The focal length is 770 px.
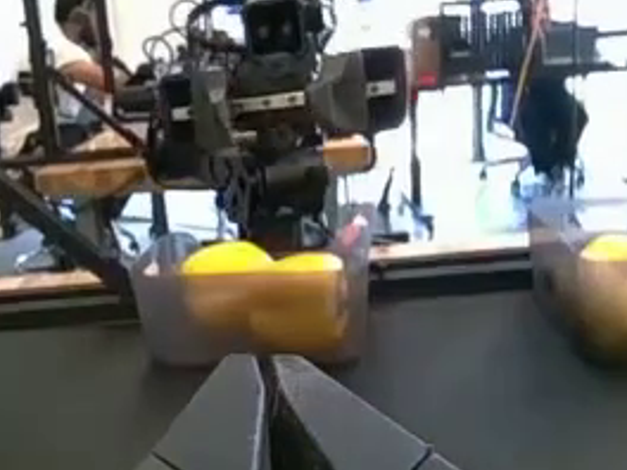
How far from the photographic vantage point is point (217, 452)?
73 mm

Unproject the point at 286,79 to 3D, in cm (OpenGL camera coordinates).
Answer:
(-2.3, 11.7, -58.8)

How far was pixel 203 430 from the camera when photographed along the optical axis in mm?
78

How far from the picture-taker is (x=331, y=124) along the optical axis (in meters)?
0.566

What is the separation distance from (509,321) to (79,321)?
45.1 centimetres

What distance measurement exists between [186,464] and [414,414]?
1.705 ft

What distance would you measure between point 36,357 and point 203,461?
2.383 ft

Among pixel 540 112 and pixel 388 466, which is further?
pixel 540 112

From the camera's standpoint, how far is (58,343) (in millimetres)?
776

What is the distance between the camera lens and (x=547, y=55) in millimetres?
3639

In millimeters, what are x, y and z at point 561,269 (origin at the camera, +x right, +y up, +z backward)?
(213, -31, -706)

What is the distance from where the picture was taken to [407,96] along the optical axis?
0.595 m

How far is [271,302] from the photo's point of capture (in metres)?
0.626

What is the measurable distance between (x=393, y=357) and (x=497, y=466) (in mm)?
205

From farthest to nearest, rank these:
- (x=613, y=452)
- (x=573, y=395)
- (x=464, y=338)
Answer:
(x=464, y=338)
(x=573, y=395)
(x=613, y=452)

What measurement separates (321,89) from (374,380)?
23.8cm

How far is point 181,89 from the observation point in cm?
59.6

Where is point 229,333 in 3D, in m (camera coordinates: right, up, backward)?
(-0.073, -0.084, -0.648)

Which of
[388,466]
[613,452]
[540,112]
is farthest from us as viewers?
[540,112]

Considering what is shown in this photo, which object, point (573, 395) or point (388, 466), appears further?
point (573, 395)

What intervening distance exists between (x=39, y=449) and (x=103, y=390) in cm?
11.0

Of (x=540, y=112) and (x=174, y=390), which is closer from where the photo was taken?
(x=174, y=390)

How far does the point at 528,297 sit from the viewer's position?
32.35 inches
